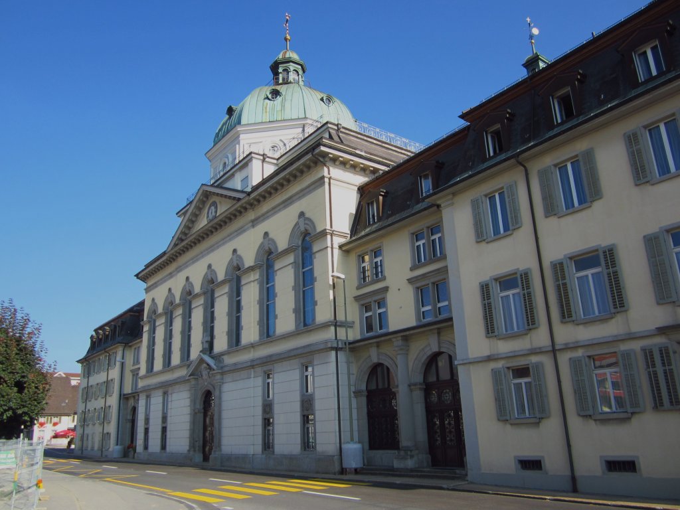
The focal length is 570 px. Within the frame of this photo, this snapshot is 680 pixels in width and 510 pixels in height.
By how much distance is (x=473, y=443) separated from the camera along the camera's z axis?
1928 cm

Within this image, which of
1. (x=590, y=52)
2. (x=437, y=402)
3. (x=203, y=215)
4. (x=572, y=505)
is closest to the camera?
(x=572, y=505)

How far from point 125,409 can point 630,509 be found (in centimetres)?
5224

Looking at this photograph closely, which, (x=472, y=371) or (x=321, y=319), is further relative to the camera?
(x=321, y=319)

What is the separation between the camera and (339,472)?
2523 centimetres

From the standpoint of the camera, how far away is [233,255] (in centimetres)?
3681

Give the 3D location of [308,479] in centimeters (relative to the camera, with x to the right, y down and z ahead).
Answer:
(-131, 936, 2384)

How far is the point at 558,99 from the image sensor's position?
1919 centimetres

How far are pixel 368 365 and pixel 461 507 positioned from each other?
41.6ft

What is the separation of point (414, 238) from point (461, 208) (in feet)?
15.1

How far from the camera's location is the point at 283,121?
147 feet

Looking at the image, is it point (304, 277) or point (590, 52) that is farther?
point (304, 277)

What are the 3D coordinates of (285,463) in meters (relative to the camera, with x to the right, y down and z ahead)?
(-2.75, 10.48, 28.73)

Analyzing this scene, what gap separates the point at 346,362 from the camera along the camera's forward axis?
89.5ft

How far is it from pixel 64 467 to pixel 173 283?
14.9 meters

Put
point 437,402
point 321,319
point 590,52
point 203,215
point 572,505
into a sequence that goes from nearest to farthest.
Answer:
point 572,505
point 590,52
point 437,402
point 321,319
point 203,215

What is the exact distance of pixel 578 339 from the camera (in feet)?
55.2

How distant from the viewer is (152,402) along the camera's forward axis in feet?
150

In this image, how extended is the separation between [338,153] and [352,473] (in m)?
15.5

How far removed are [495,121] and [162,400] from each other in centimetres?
3424

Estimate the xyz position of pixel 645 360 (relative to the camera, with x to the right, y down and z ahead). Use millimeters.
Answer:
(8092, 2791, 15180)

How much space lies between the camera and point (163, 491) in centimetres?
2102
